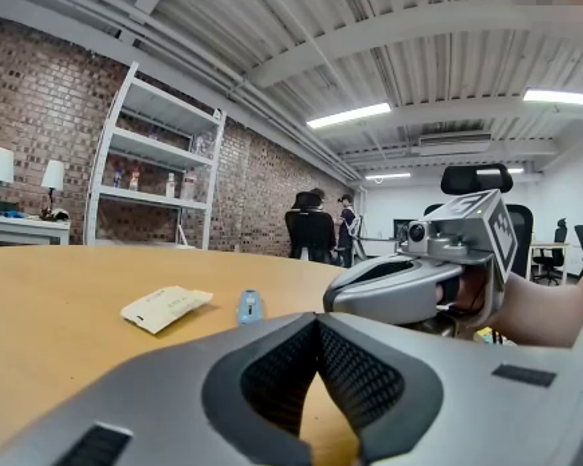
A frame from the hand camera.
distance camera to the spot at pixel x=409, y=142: 367.2 cm.
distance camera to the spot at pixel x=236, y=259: 67.9 cm.
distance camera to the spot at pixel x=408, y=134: 346.6 cm.
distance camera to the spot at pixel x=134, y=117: 155.9 cm.
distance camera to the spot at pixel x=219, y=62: 165.3 cm.
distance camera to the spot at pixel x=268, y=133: 305.2 cm.
